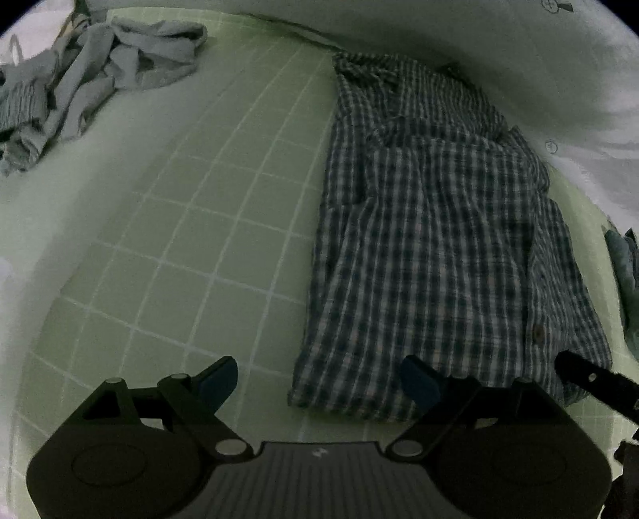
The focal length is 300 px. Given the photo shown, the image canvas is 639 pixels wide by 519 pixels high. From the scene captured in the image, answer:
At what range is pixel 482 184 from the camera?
0.695 feet

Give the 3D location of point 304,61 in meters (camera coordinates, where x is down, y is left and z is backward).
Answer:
(-0.296, 0.020, -0.298)

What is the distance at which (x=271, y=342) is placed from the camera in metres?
0.17

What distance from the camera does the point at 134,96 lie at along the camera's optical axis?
8.80 inches

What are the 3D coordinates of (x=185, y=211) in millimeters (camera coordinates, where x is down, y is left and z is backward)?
(-57, 95, -191)

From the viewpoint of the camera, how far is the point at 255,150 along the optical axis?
22.3cm

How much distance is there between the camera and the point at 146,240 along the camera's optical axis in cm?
17.7

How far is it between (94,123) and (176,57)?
0.12m

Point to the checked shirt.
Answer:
(431, 248)

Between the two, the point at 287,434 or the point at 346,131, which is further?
the point at 346,131

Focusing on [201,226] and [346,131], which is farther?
[346,131]

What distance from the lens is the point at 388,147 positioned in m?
0.21

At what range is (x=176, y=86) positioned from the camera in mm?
238

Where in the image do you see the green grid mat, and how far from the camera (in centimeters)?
[192,240], 18.4 centimeters

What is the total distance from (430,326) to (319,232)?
0.295 ft

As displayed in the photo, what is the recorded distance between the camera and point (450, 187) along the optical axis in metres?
0.21

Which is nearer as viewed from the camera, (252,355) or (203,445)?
(203,445)

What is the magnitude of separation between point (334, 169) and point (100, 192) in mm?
189

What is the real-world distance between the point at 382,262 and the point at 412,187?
0.226ft

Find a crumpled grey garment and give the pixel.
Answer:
(92, 72)
